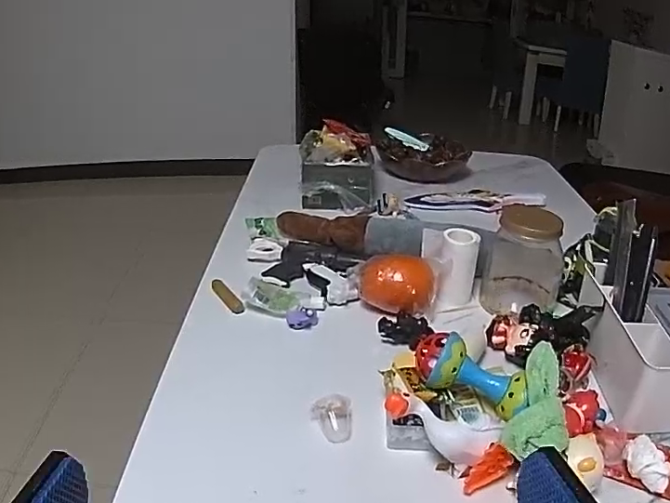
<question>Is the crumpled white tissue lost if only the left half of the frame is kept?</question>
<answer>yes</answer>
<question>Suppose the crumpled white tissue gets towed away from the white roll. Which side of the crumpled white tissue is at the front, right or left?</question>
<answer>right</answer>
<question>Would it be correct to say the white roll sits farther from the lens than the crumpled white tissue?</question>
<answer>yes</answer>
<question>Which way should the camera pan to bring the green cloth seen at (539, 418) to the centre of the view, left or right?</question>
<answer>right</answer>
